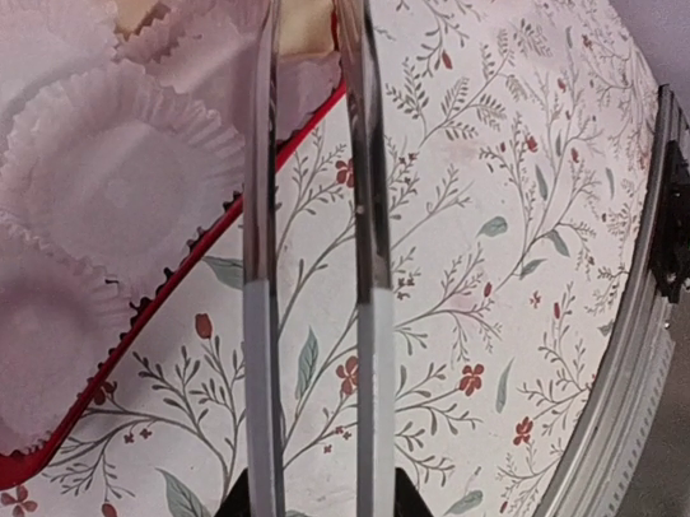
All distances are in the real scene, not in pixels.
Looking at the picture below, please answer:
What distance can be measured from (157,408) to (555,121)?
0.300 metres

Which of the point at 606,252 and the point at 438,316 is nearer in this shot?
the point at 438,316

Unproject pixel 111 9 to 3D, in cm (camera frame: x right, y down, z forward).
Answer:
(-8.0, -8.7, 11.8)

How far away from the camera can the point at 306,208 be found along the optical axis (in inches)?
6.96

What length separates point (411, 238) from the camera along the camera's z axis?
0.663ft

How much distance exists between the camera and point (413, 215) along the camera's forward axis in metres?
0.204

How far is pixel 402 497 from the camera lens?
0.068m

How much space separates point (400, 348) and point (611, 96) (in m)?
0.331

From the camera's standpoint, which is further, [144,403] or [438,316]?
[438,316]

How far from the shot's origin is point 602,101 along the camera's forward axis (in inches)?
12.80

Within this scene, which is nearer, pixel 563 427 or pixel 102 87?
pixel 102 87

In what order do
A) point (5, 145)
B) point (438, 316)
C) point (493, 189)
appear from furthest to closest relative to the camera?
point (493, 189) > point (438, 316) > point (5, 145)

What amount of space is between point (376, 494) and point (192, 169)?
11.6 cm

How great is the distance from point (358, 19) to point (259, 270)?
0.165 feet

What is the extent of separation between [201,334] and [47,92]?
0.331 feet

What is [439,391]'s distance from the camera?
20.4 centimetres

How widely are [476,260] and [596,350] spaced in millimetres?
148

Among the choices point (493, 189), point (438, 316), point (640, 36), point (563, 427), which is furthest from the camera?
point (640, 36)

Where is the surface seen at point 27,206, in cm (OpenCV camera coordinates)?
(-9.6, -1.6, 10.7)

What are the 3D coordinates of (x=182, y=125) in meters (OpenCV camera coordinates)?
(-0.053, -0.045, 0.133)

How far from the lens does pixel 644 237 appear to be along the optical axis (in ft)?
1.112

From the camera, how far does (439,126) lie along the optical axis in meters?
0.218

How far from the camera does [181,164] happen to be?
13.6 cm
